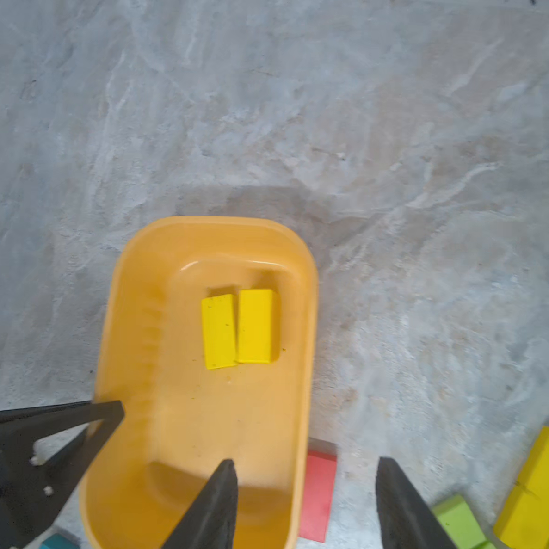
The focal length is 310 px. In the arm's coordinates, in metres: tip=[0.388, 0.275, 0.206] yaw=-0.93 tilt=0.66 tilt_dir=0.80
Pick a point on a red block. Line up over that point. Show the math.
Red block: pixel (321, 463)
Going straight down, the gripper lands at: (336, 391)
Gap right in the picture ≈ -0.013 m
Gap up in the picture ≈ -0.054 m
Picture right, in the arm's axes = (cos(yaw), sin(yaw)) = (cos(-0.93), sin(-0.93)) = (0.598, -0.802)
Picture up, in the arm's axes = (-sin(yaw), cos(yaw)) = (0.802, 0.598)
Move = gap right × picture right + gap up × picture up = -0.013 × (0.598, -0.802) + (-0.054) × (0.802, 0.598) = (-0.051, -0.022) m
Goal = tip + move = (0.388, 0.275) + (-0.051, -0.022) = (0.337, 0.253) m
Distance to move = √((-0.051)² + (-0.022)²) = 0.056 m
Already lined up (within 0.02 m)? 0.056 ≥ 0.02, so no
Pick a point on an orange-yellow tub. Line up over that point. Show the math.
Orange-yellow tub: pixel (204, 417)
Going straight down, the gripper lands at: (336, 391)
Gap right in the picture ≈ -0.122 m
Gap up in the picture ≈ -0.024 m
Picture right, in the arm's axes = (cos(yaw), sin(yaw)) = (cos(-0.93), sin(-0.93)) = (0.598, -0.802)
Picture up, in the arm's axes = (-sin(yaw), cos(yaw)) = (0.802, 0.598)
Move = gap right × picture right + gap up × picture up = -0.122 × (0.598, -0.802) + (-0.024) × (0.802, 0.598) = (-0.092, 0.083) m
Goal = tip + move = (0.388, 0.275) + (-0.092, 0.083) = (0.296, 0.358) m
Distance to move = √((-0.092)² + 0.083²) = 0.124 m
Already lined up (within 0.02 m)? 0.124 ≥ 0.02, so no
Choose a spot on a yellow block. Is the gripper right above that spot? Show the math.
Yellow block: pixel (219, 332)
Going straight down, the gripper lands at: (336, 391)
Gap right in the picture ≈ -0.105 m
Gap up in the picture ≈ 0.048 m
Picture right, in the arm's axes = (cos(yaw), sin(yaw)) = (cos(-0.93), sin(-0.93)) = (0.598, -0.802)
Picture up, in the arm's axes = (-sin(yaw), cos(yaw)) = (0.802, 0.598)
Move = gap right × picture right + gap up × picture up = -0.105 × (0.598, -0.802) + 0.048 × (0.802, 0.598) = (-0.024, 0.113) m
Goal = tip + move = (0.388, 0.275) + (-0.024, 0.113) = (0.364, 0.388) m
Distance to move = √((-0.024)² + 0.113²) = 0.116 m
Lined up (within 0.02 m)? 0.116 ≥ 0.02, so no
